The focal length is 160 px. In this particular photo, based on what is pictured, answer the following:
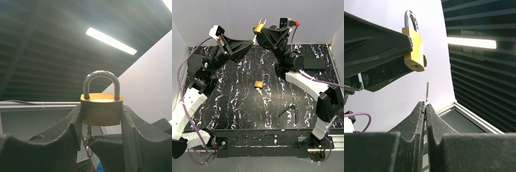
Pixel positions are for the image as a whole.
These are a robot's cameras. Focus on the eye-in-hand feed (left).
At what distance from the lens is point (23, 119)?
10.416 ft

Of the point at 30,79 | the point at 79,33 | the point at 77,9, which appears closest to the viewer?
the point at 77,9

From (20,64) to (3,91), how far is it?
0.670 metres

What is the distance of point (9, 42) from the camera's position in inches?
89.95

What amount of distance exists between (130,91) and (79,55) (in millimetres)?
2144

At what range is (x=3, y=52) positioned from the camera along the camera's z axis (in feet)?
7.804

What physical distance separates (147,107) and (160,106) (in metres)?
0.067

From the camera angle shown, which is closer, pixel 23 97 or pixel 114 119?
pixel 114 119

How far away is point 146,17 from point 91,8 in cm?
98.7

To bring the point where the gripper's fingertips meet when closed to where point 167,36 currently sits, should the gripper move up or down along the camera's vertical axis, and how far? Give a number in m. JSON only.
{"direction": "up", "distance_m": 0.253}

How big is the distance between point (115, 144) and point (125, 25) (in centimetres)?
267.3

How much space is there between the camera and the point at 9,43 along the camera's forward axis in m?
2.291

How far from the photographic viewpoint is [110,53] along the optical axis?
3028 mm

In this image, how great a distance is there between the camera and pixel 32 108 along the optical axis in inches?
29.09

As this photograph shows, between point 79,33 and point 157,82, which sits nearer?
point 157,82

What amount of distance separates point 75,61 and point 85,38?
0.504 m

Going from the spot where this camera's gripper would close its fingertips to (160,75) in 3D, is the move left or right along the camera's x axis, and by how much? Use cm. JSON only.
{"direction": "right", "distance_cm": 33.3}

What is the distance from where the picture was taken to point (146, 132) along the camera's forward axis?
0.244ft

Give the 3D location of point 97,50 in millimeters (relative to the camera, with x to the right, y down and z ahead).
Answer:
(228, -655, 2861)

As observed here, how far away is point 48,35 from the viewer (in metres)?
2.341

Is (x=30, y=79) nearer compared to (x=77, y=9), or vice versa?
(x=77, y=9)

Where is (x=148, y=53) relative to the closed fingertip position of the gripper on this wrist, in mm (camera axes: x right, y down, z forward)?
(296, -184, 602)

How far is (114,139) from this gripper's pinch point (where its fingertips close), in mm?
61

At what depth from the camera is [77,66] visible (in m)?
3.039

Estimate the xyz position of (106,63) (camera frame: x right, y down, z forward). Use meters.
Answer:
(0.430, -0.460, 3.231)

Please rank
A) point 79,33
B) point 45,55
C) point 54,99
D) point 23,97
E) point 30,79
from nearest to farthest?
point 79,33
point 45,55
point 30,79
point 23,97
point 54,99

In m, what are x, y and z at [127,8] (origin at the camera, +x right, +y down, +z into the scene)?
(0.624, -1.173, 2.277)
